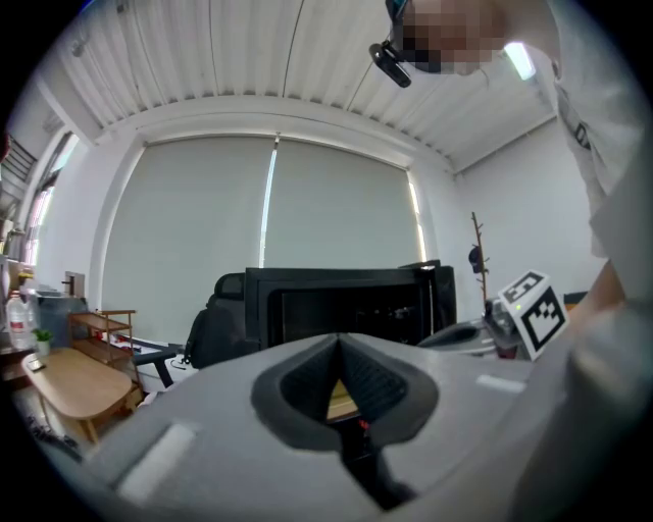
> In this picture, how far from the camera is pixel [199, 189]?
It's 1066 millimetres away.
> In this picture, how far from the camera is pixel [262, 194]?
It's 1243 millimetres away.
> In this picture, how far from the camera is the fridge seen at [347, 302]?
It's 547 millimetres away.
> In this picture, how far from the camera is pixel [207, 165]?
It's 1100 millimetres away.
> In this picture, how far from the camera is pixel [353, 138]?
It's 1437 millimetres away.
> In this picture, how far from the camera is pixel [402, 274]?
It's 308 millimetres away.
